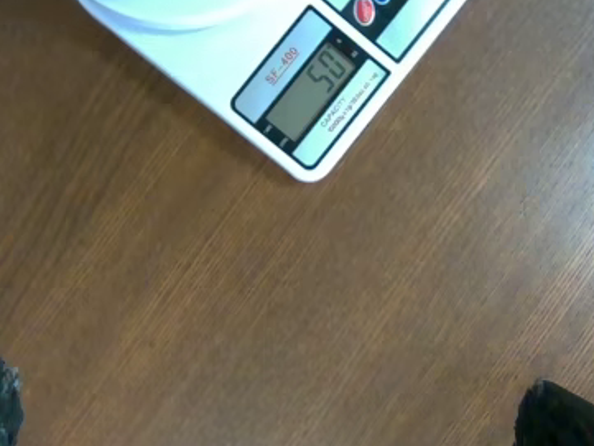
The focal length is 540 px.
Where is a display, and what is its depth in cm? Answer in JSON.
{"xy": [329, 69], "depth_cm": 27.9}
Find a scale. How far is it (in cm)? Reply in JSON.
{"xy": [285, 12], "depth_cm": 27.7}
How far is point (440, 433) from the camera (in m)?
0.29
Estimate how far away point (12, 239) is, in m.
0.30
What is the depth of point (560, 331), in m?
0.29
